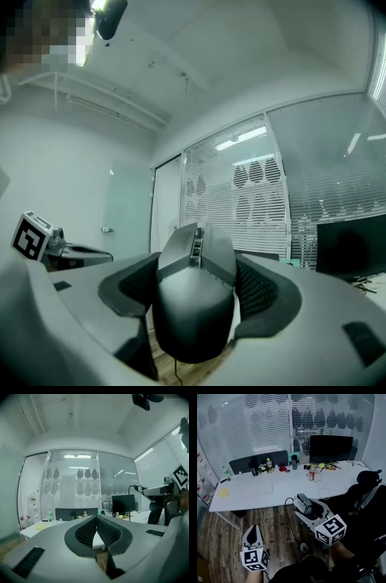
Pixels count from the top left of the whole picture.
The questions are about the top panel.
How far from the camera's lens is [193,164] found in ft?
5.22

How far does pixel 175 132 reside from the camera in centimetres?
206.8

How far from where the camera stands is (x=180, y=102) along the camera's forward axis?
76.46 inches

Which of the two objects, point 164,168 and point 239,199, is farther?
point 164,168

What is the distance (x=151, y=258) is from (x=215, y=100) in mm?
2180

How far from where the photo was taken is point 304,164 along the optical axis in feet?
2.21

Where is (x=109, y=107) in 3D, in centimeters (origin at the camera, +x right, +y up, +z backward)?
(-169.9, 170.2, -172.1)

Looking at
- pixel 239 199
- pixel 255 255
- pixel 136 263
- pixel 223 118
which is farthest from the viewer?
pixel 223 118

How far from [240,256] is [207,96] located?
2.40 metres

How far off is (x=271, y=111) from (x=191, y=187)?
1.32 meters

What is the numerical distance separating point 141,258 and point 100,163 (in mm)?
2264

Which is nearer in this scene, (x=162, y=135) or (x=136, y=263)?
(x=136, y=263)

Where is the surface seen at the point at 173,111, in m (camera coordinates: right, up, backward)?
(-0.447, 1.753, -2.143)

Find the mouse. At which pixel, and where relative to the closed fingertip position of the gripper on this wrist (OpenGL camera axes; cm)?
(193, 295), offset (-0.1, -1.2, 4.6)

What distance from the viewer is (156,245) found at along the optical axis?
74.41 inches

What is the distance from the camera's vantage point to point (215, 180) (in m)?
1.29

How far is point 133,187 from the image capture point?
1985mm

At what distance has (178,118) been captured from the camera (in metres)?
2.15
